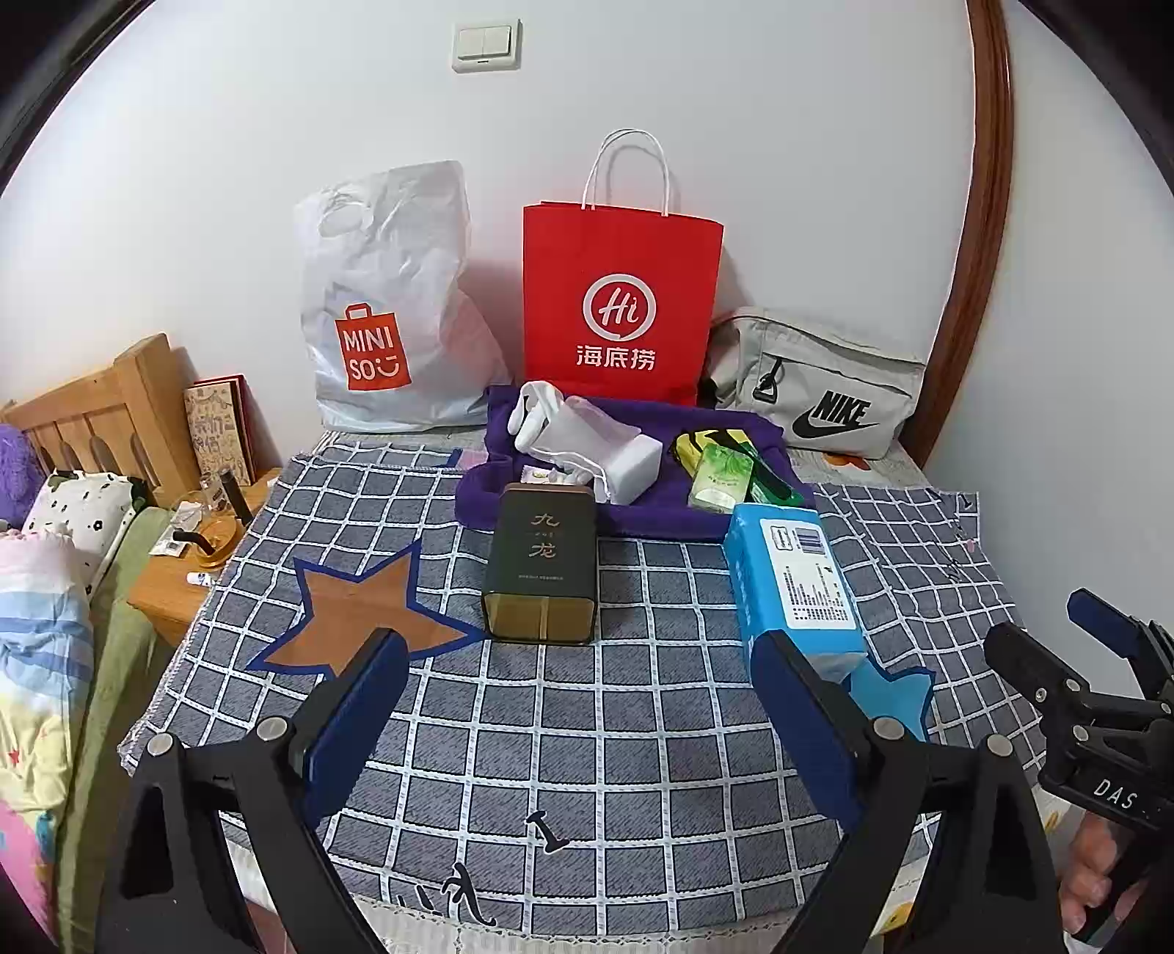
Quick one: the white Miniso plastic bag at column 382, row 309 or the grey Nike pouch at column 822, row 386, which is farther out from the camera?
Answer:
the grey Nike pouch
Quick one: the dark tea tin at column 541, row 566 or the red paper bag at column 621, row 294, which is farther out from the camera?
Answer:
the red paper bag
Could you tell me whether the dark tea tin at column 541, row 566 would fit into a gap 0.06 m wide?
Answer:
no
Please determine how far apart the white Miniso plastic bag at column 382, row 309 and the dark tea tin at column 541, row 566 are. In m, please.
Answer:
0.315 m
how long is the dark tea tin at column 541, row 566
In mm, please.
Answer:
131 mm
